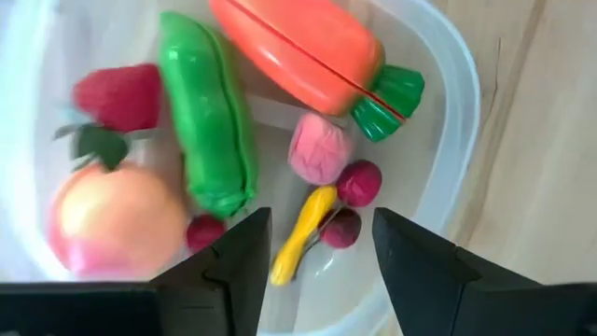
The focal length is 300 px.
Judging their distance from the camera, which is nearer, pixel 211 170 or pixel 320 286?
pixel 211 170

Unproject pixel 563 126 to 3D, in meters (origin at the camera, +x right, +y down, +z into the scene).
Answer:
(0.147, -0.025, 0.167)

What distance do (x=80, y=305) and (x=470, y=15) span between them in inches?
7.08

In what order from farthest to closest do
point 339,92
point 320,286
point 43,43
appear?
point 320,286, point 43,43, point 339,92

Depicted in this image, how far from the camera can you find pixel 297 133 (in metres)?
0.13

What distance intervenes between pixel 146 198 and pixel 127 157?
0.81 inches

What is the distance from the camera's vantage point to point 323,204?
14.4 centimetres

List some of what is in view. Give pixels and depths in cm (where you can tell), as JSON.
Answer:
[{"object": "green pod", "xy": [210, 131], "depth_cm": 11.5}, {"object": "orange carrot", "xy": [298, 47], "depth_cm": 10.4}, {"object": "clear round tupperware", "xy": [438, 112]}, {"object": "strawberry", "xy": [117, 93], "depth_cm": 11.1}]

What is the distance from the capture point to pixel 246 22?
10.5cm

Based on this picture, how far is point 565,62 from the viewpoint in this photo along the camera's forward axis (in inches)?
6.13

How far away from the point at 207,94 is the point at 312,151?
46 millimetres

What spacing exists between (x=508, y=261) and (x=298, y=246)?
144mm

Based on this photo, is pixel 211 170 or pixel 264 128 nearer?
pixel 211 170

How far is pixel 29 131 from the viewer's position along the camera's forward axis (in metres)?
0.14

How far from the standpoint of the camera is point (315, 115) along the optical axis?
0.417ft

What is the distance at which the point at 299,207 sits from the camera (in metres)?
0.16

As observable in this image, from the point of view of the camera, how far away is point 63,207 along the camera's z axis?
117 mm

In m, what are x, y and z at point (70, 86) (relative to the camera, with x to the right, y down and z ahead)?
(-0.107, -0.039, 0.138)
